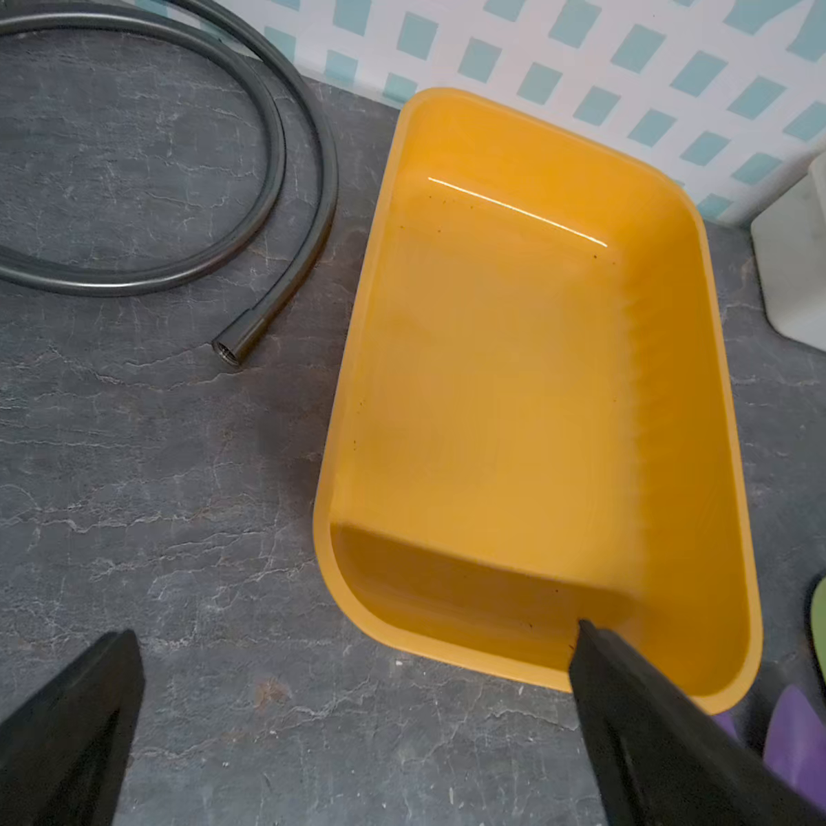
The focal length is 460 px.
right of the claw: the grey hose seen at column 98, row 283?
No
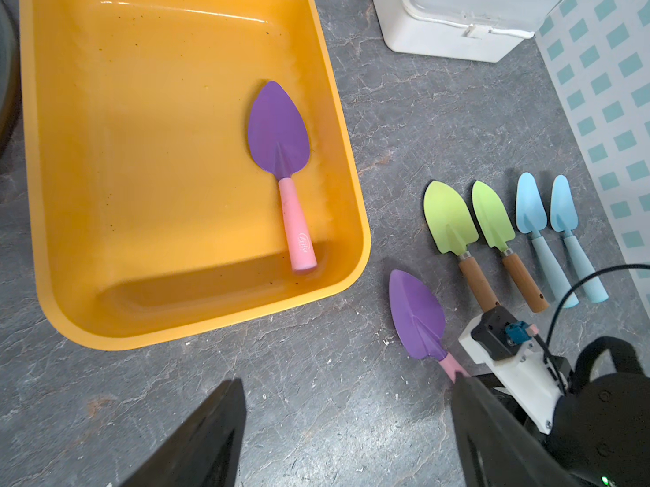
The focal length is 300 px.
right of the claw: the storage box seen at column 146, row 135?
No
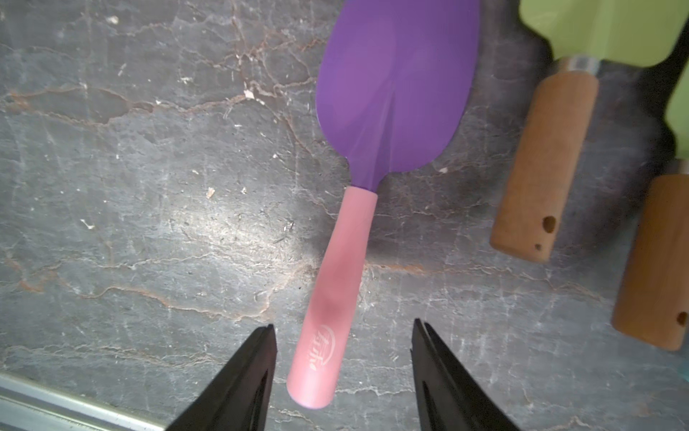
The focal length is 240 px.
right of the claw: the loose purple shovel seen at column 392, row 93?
Yes
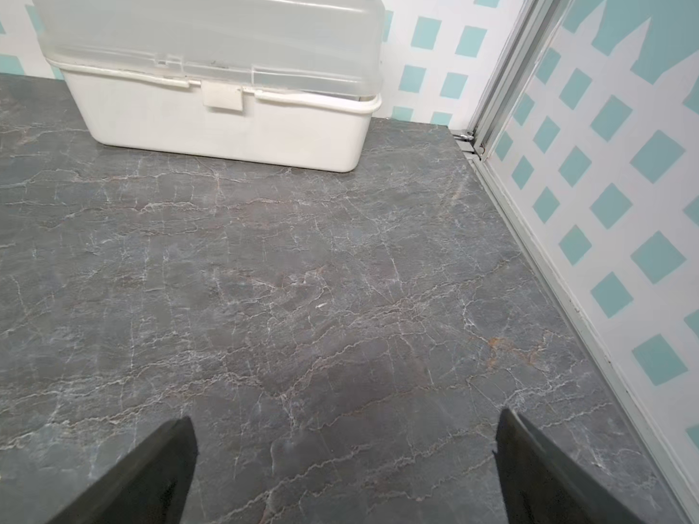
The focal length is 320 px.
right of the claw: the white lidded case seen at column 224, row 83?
No
